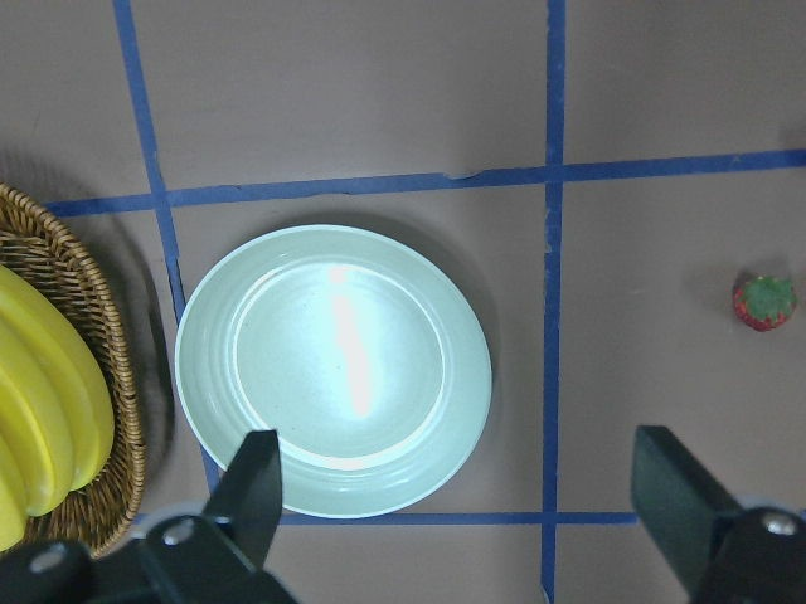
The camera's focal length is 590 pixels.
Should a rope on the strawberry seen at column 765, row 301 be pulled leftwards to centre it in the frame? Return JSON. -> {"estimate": "yes"}
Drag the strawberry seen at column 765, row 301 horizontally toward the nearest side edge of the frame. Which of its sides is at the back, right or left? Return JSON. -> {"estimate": "left"}
